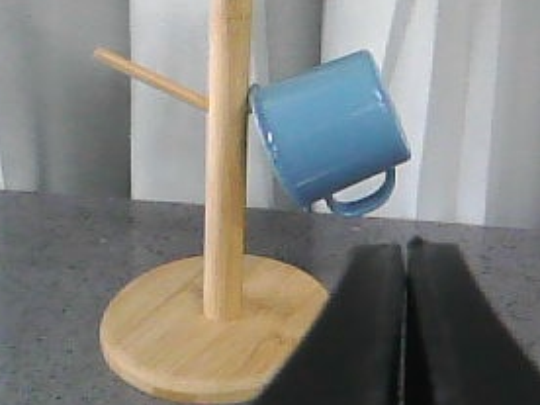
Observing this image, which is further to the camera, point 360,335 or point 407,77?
point 407,77

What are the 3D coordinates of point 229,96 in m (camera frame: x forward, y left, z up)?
(0.512, 0.021, 0.056)

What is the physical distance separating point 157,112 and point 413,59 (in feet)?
0.619

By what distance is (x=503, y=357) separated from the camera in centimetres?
8.6

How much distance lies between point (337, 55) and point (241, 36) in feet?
0.560

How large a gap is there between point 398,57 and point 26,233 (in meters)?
0.272

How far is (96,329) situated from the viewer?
0.581 m

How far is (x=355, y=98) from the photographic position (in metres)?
0.495

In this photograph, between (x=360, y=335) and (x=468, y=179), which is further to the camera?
(x=468, y=179)

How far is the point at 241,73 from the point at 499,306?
0.751 feet

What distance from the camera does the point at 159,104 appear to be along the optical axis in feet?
2.284

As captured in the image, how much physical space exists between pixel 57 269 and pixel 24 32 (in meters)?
0.173

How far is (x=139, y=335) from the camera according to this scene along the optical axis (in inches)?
21.98

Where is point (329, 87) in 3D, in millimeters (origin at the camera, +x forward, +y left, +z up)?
(499, -30, 60)

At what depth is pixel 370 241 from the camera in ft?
2.228

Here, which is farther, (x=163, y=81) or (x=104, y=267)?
(x=104, y=267)

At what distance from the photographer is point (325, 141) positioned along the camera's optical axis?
19.48 inches

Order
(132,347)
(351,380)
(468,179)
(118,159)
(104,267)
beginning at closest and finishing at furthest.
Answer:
1. (351,380)
2. (132,347)
3. (104,267)
4. (468,179)
5. (118,159)

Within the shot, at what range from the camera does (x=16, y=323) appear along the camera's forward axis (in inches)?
23.10

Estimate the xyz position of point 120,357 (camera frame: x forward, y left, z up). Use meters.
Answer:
(0.544, 0.078, -0.080)

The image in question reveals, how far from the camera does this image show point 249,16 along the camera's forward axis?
49.6cm

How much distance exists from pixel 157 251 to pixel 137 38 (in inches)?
5.84

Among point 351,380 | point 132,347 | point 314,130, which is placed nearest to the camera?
point 351,380
